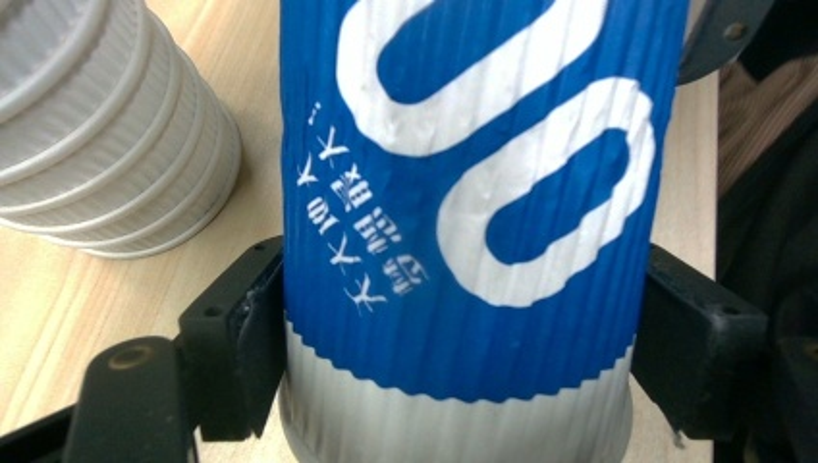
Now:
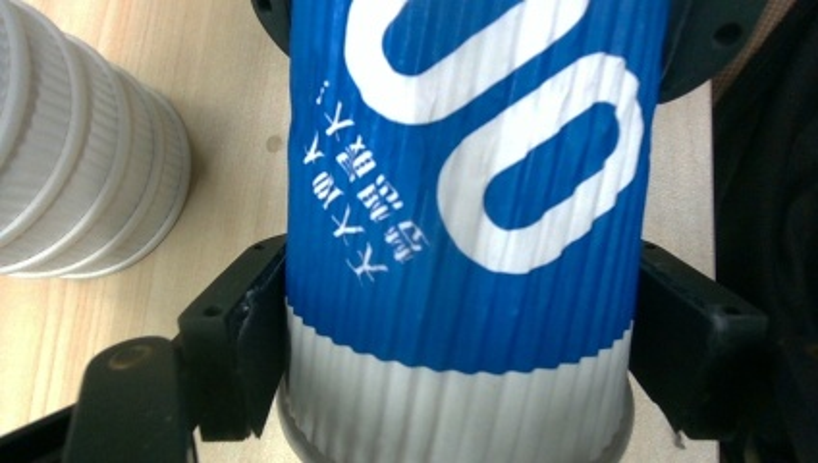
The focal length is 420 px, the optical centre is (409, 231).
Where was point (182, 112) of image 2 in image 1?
[240, 124]
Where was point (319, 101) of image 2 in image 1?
moved
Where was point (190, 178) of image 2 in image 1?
[235, 182]
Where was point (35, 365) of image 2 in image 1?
[37, 336]
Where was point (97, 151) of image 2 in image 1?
[172, 136]
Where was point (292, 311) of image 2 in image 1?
on the gripper
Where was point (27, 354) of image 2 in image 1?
[32, 323]
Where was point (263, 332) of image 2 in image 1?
on the gripper
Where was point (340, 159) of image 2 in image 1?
moved
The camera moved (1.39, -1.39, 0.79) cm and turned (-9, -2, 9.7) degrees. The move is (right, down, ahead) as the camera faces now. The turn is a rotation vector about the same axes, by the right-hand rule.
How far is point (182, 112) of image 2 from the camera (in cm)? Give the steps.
Same point in image 1: (240, 124)
Lens distortion: small
Without the rotation = (240, 124) rotated by (9, 2, -9.7) degrees = (227, 83)
Shift in x = 227 − 182 = 45 px
Pixels from centre = 227 − 409 = -182 px
Depth = (focal length × move right − pixels from centre × move ahead) / shift = (420 × 1.39 − (-182) × 0.79) / 45 = (583.8 − (-143.78)) / 45 = 727.58 / 45 = 16.2 cm
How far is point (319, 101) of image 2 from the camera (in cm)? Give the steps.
Same point in image 1: it moved, so can't triangulate
Depth by eye ≈ 5.4 cm
